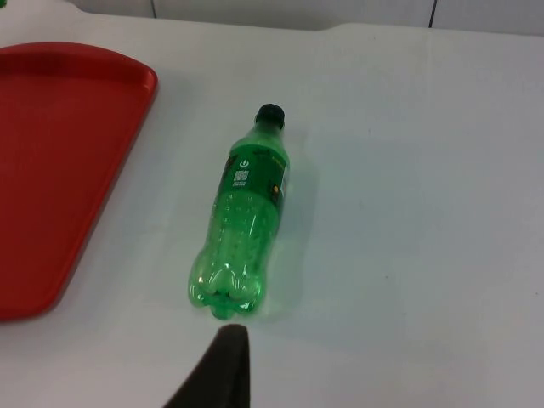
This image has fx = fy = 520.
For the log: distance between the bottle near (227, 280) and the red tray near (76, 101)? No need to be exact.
Close to 35 centimetres.
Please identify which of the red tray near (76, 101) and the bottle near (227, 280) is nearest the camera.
The bottle is closer.
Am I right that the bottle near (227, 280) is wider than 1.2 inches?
yes
